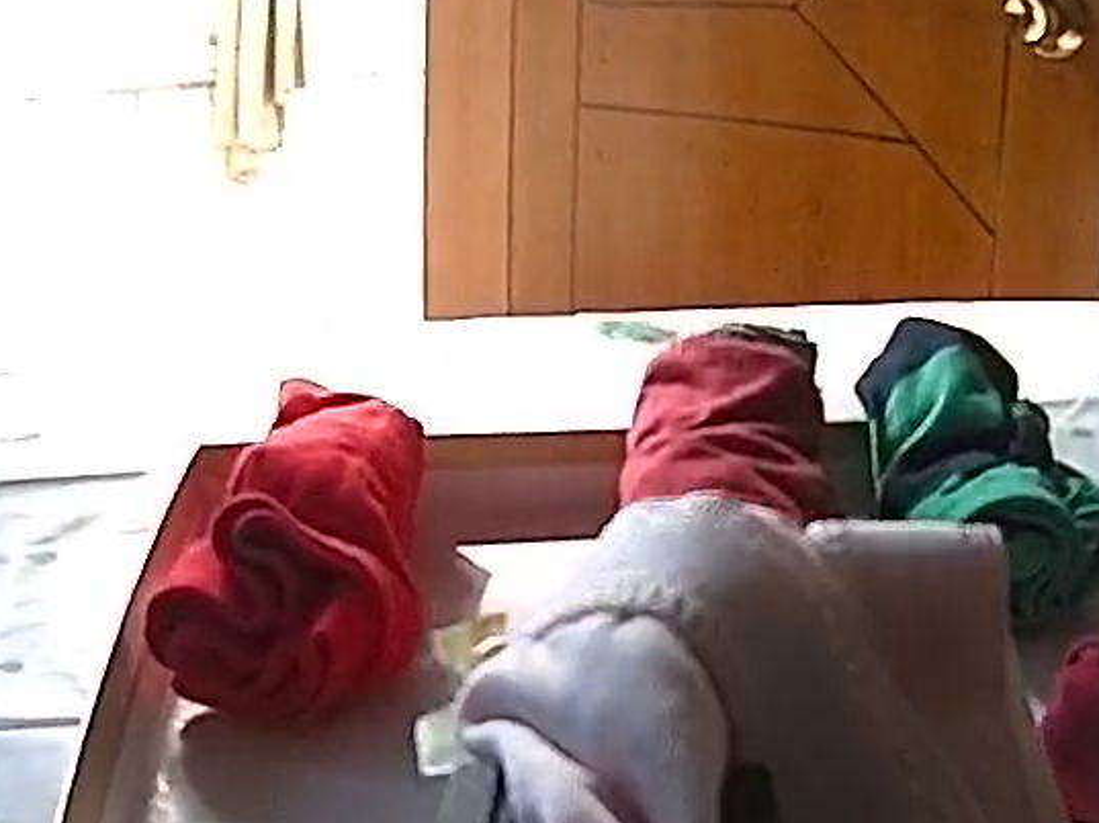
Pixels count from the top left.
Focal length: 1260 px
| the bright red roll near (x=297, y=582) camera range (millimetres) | 303 |
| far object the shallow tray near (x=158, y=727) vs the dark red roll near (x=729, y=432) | dark red roll |
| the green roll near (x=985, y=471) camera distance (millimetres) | 378 |
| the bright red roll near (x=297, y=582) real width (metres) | 0.07 |
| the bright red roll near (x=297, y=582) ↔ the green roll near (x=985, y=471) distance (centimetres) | 21 |
